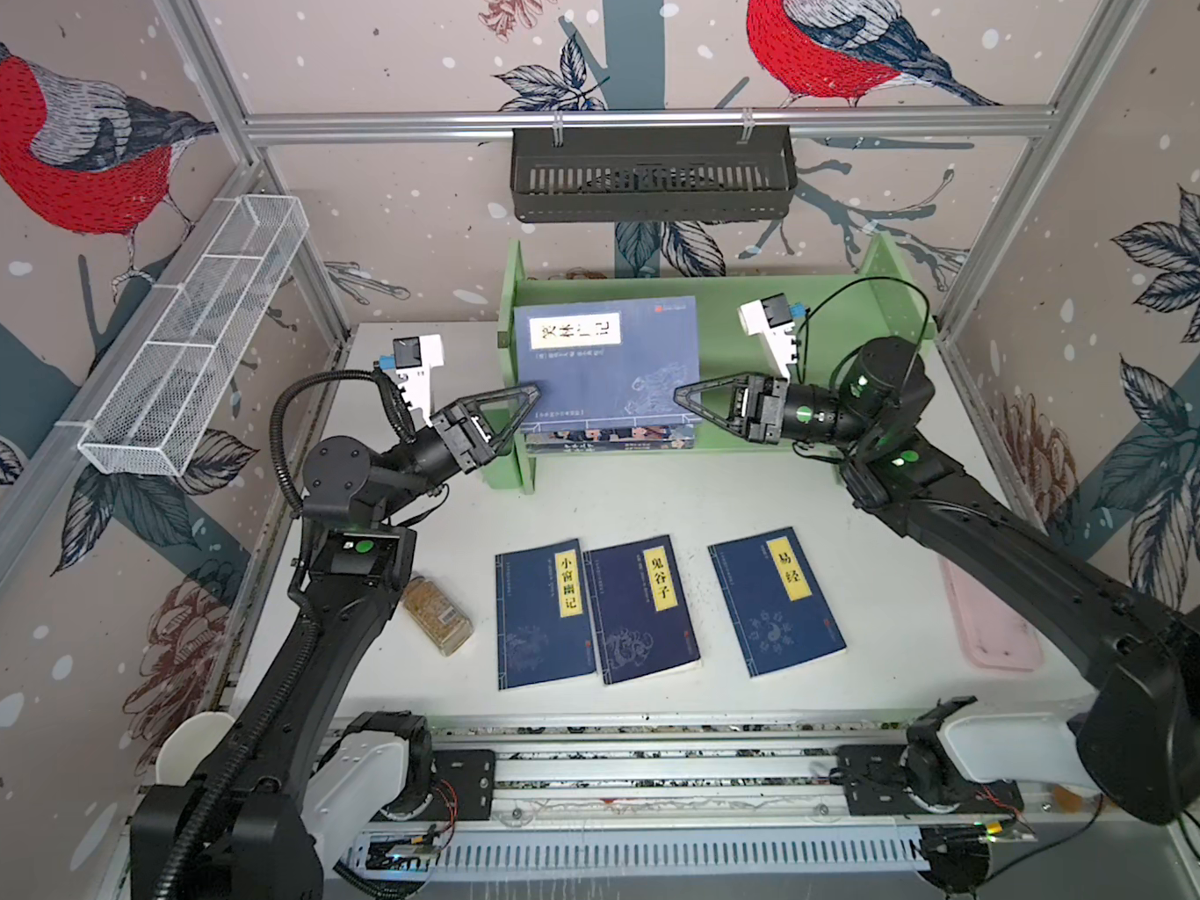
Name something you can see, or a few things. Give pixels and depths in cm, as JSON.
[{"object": "white wire mesh basket", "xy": [193, 344], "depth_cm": 78.2}, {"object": "black hanging basket", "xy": [552, 179], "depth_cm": 94.8}, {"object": "aluminium base rail", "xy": [669, 793], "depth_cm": 74.4}]
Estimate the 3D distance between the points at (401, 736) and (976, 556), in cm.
56.4
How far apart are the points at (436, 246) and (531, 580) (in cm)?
59.5
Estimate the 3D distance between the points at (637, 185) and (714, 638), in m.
0.708
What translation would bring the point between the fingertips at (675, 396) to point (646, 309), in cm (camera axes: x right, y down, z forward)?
-3.0, -8.8, -0.6
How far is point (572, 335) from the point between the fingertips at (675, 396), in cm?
12.2
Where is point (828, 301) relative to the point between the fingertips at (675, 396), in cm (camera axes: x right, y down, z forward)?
14.7, -9.4, -2.7
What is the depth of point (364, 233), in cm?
111.6
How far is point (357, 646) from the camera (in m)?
0.527
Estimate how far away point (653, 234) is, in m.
1.126
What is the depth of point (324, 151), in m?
1.003
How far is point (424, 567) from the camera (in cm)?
91.6
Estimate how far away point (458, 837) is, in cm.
71.7
